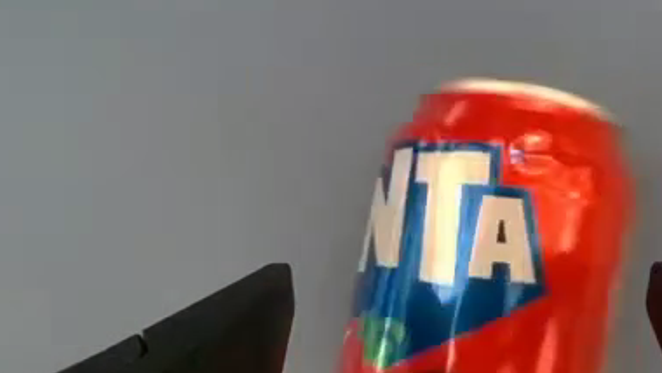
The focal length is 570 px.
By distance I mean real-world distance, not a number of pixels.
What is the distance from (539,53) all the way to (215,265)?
0.471ft

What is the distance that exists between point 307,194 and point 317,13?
73 millimetres

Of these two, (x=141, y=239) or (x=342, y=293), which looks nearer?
(x=342, y=293)

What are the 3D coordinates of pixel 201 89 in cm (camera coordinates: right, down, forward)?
(-5.2, -4.0, 24.3)

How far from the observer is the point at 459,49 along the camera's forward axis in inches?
7.87

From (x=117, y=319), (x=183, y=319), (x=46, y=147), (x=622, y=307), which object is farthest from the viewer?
(x=46, y=147)

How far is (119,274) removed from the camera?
0.791 ft

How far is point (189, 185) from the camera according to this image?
0.237 metres

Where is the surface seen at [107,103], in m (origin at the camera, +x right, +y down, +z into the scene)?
(-0.096, -0.036, 0.262)

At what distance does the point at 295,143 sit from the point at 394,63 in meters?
0.048

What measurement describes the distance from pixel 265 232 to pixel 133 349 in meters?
0.144

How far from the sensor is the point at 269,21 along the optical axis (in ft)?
0.774

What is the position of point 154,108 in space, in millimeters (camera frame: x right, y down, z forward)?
(-73, -33, 251)

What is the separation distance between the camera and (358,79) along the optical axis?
0.214 m

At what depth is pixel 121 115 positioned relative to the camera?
0.846ft

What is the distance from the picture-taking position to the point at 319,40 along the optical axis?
0.224m

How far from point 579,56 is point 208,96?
5.75 inches

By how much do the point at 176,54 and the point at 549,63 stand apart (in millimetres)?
155

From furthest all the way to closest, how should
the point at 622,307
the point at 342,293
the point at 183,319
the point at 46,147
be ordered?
the point at 46,147
the point at 342,293
the point at 622,307
the point at 183,319

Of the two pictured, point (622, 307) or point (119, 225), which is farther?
point (119, 225)

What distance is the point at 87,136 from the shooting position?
26.3cm

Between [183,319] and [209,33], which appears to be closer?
[183,319]

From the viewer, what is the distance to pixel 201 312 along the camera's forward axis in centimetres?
8.6
